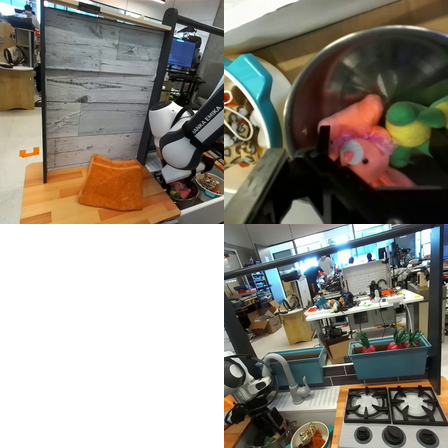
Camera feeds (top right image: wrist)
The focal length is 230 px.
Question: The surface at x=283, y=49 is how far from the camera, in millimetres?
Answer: The distance from the camera to the surface at x=283, y=49 is 224 millimetres.

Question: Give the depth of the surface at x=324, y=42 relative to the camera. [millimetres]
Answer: The surface at x=324, y=42 has a depth from the camera of 204 millimetres.

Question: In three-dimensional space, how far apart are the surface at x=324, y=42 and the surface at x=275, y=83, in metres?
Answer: Measured in 3D, the distance from the surface at x=324, y=42 to the surface at x=275, y=83 is 0.056 metres.

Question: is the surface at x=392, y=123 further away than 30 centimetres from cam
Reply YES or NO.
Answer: NO

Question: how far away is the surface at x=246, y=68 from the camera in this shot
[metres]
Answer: The z-distance from the camera to the surface at x=246, y=68 is 0.179 metres.

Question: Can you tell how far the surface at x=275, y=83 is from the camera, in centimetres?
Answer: From the lens, the surface at x=275, y=83 is about 20.2 centimetres away.

